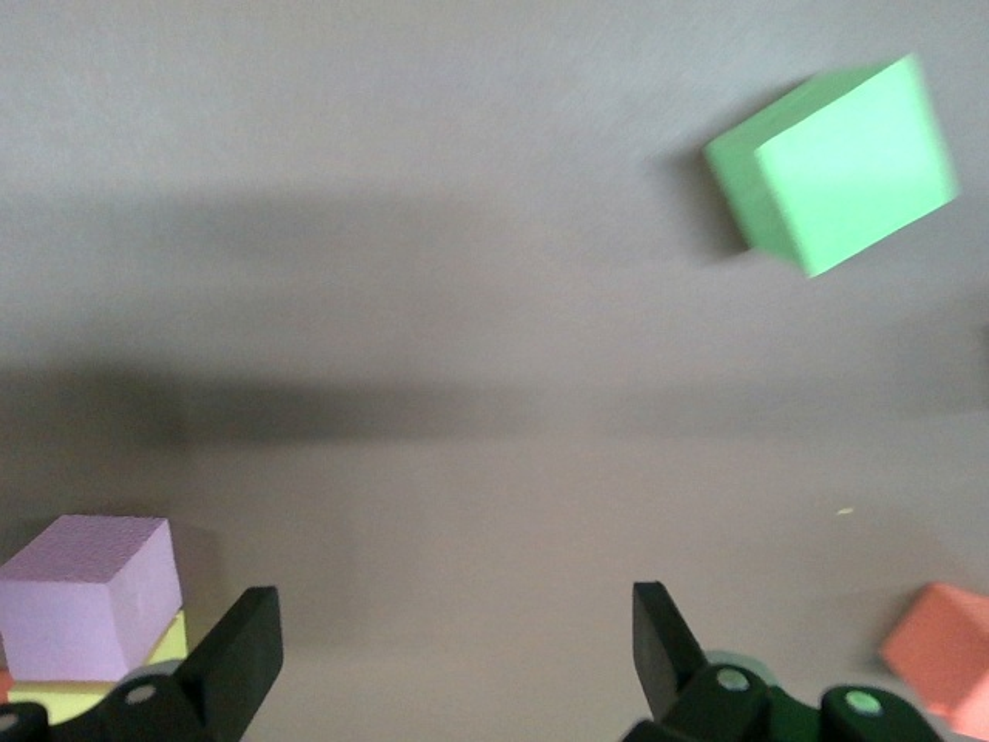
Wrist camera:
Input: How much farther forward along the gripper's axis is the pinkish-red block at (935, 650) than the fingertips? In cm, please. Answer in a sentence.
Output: The fingertips would draw even with the pinkish-red block at (935, 650) after a forward move of 18.2 centimetres.
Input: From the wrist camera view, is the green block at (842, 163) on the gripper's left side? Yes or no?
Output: No.
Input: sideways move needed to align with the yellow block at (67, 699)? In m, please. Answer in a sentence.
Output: To line the gripper up with the yellow block at (67, 699), it needs to move 0.208 metres to the left.
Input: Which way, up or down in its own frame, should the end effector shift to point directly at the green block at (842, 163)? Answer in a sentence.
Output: In gripper coordinates, pointing straight at the green block at (842, 163) requires the gripper to move up.
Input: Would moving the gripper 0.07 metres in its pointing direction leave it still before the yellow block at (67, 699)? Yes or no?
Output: Yes.
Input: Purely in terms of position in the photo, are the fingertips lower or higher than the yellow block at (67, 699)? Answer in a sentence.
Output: In the photo, the fingertips appear higher than the yellow block at (67, 699).
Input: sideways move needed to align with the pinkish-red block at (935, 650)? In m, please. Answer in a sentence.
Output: The lateral move that lines the hand up with the pinkish-red block at (935, 650) is 0.280 metres to the right.
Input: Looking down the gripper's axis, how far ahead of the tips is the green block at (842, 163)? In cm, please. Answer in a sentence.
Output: The forward distance from the fingertips along the tool axis to the green block at (842, 163) is 8.6 centimetres.
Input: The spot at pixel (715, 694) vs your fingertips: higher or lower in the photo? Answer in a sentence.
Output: In the photo, the spot at pixel (715, 694) appears lower than the fingertips.
